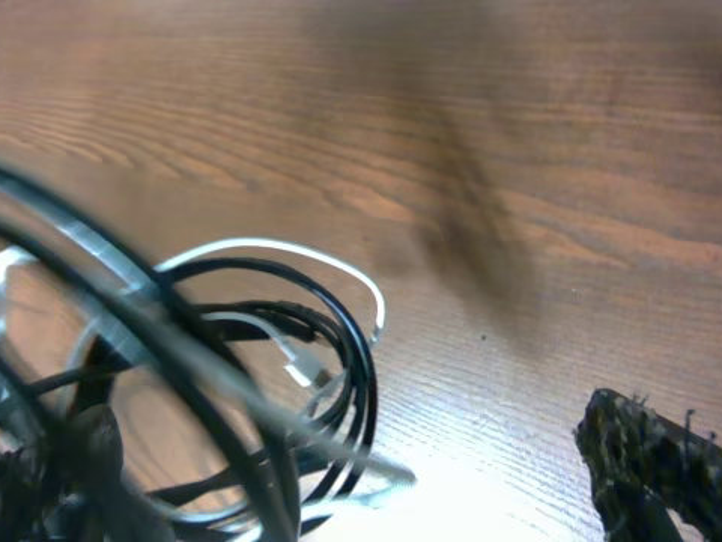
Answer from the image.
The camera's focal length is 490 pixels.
Input: how far past pixel (670, 178) is pixel (330, 39), depth-wise
A: 6.5 centimetres
B: 12.4 centimetres
Output: B
Input: For this image, is the camera closer to pixel (464, 491) or not, when compared with pixel (364, 252)?
A: No
B: Yes
Output: B
Input: Find the real distance, not the image one, between pixel (364, 252) and pixel (330, 39).
A: 9.8 centimetres
B: 18.0 centimetres
Output: B
Input: Measure the straight-line distance from pixel (599, 237) to pixel (464, 491).
A: 7.6 centimetres
B: 16.8 centimetres
Output: B
Input: Is pixel (439, 499) out past 10 centimetres from the camera?
A: No
B: Yes
Output: B
Input: What depth does the camera see pixel (689, 74) at?
A: 26.9 centimetres
B: 14.7 centimetres
Output: A
